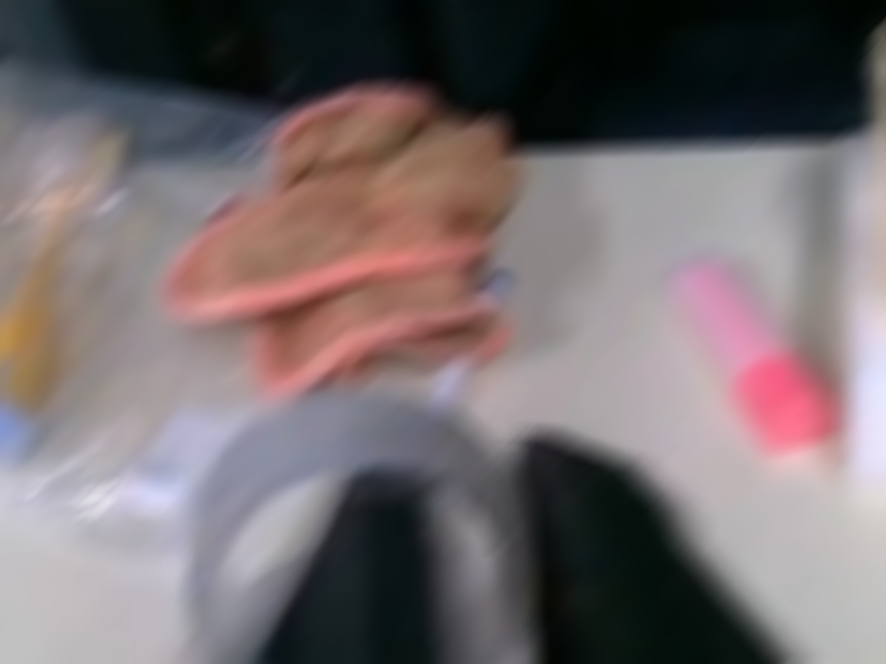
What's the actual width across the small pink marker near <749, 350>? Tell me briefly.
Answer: Around 0.026 m across.
